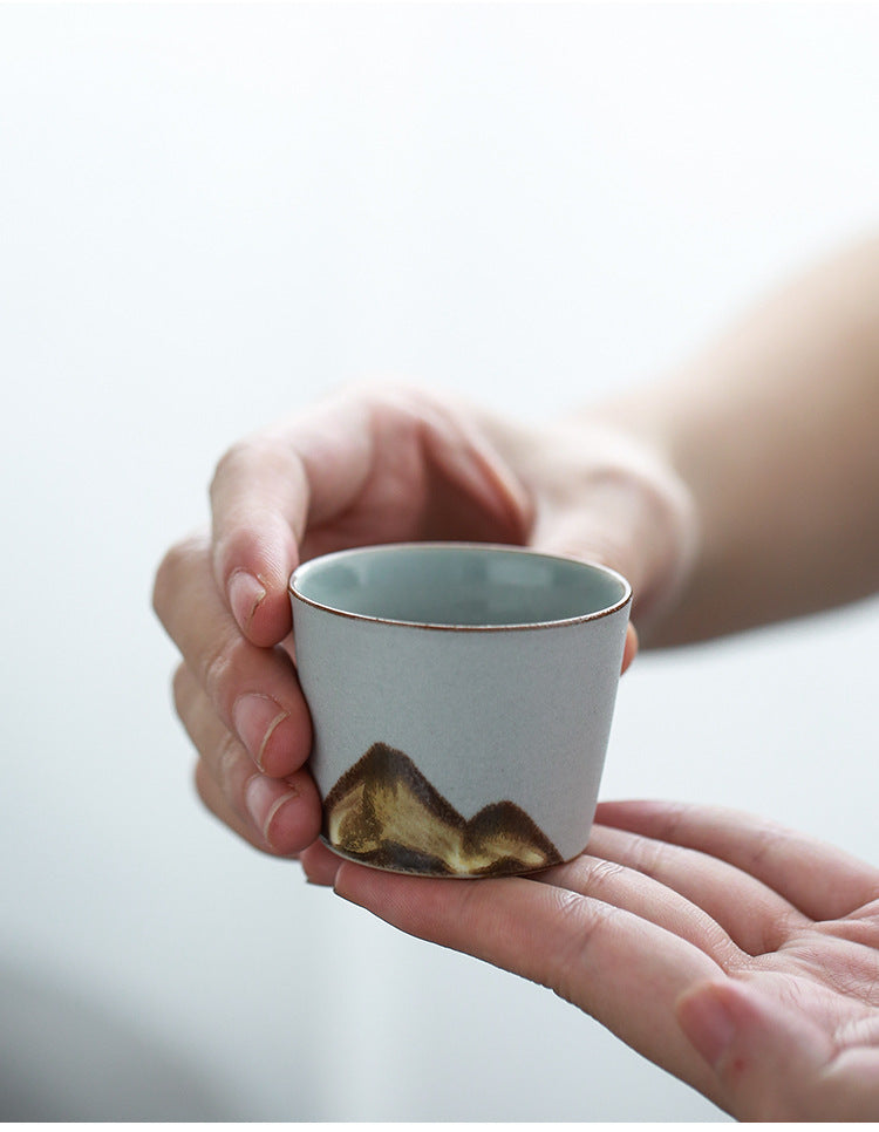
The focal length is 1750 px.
**Question:** How wide is the white ceramic cup, for grasping purposes? A rough figure will do.
**Answer:** 3 inches

**Question:** Length of the cup rim? A rough figure will do.
**Answer:** 3 inches

**Question:** Please tell me the depth of the white ceramic cup as seen from the camera. A rough figure will do.
**Answer:** 14 inches

